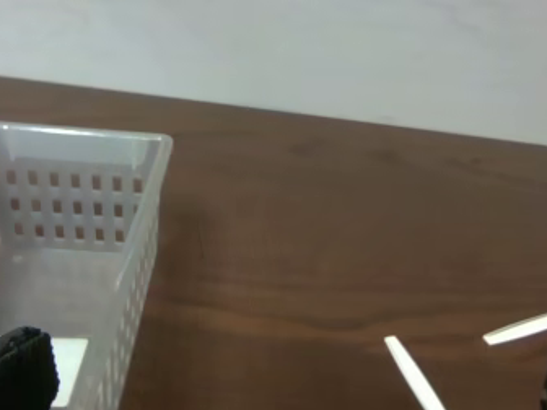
Give the lateral move that would center the gripper on the white basket near 10,244. Answer in a sentence.

I need to move sideways to line up with the white basket near 10,244, and the move is 20 centimeters to the left.

Relative to the gripper's current aim, how far over and up or down is the white utensil near 422,389? Answer in a sentence.

The sideways and vertical offset from the gripper's axis to the white utensil near 422,389 is 7 centimeters to the right and 17 centimeters down.

How far the fingers are from the spoon handle near 531,326? Answer in a sentence.

From the fingertips, the distance to the spoon handle near 531,326 comes to 32 centimeters.

